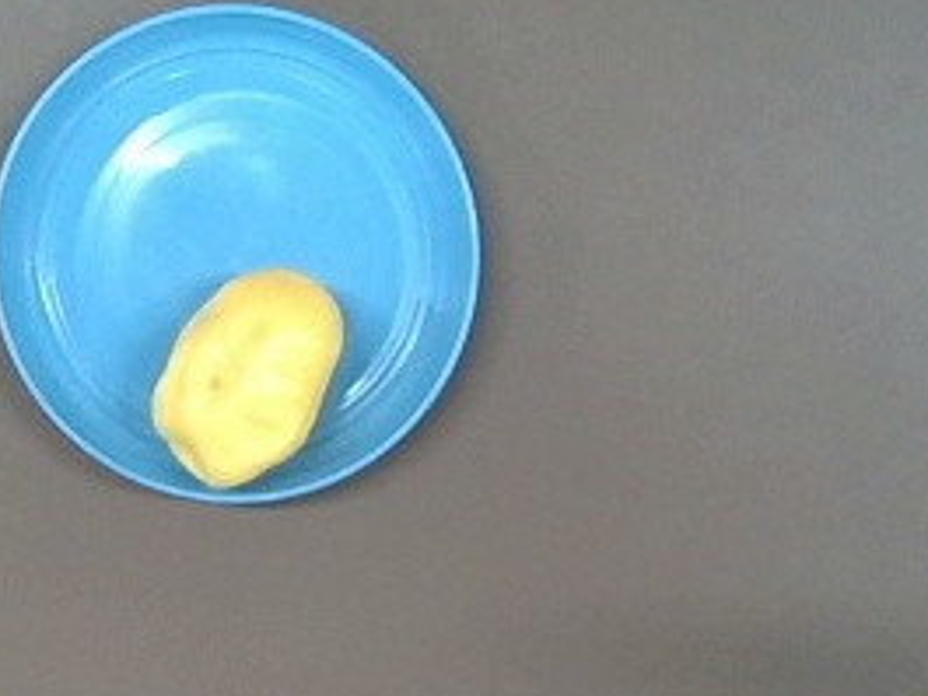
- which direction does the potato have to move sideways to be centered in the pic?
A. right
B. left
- A.
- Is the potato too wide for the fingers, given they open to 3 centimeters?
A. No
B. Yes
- B.
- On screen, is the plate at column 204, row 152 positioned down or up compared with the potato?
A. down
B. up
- B.
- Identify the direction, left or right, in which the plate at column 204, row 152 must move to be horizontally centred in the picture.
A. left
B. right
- B.
